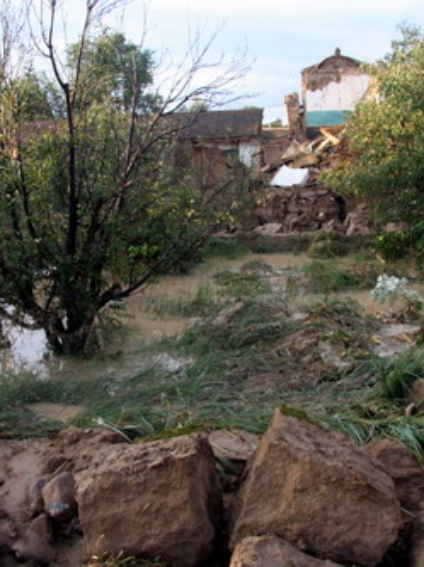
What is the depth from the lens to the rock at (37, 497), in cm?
337.1
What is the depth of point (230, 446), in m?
3.707
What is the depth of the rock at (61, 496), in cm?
322.1
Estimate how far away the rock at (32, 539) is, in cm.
306.1
